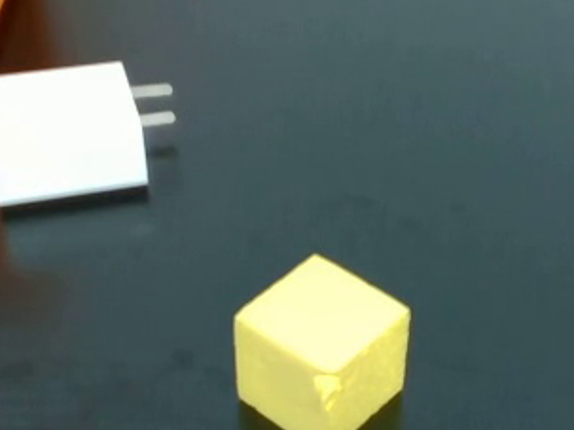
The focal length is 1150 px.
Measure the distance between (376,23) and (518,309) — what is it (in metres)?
0.191

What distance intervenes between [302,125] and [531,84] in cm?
10.6

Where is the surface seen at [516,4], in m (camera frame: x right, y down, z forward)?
(0.109, -0.100, 0.548)

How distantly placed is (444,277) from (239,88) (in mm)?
137

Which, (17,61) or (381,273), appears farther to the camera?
(17,61)

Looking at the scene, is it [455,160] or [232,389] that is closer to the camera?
[232,389]

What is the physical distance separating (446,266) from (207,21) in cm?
18.4

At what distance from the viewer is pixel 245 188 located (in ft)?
1.420

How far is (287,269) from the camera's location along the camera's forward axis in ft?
1.306

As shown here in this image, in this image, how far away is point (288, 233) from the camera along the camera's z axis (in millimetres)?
413

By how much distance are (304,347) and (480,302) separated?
0.302ft

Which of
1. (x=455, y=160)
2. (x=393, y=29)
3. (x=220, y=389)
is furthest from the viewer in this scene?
(x=393, y=29)

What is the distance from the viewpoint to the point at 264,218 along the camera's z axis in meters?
0.419

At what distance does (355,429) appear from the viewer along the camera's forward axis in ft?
1.120

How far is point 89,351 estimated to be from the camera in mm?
366

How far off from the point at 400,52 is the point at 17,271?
0.671 ft

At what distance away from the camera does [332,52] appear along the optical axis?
1.669 ft

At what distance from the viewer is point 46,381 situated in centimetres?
35.6

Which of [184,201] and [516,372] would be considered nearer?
[516,372]

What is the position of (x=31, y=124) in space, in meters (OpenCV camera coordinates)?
(-0.088, -0.031, 0.414)

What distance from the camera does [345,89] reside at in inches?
19.16

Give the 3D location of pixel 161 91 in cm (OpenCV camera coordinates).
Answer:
(-4.8, -4.7, 45.5)

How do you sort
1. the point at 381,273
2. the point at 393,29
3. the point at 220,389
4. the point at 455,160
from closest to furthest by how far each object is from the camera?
1. the point at 220,389
2. the point at 381,273
3. the point at 455,160
4. the point at 393,29
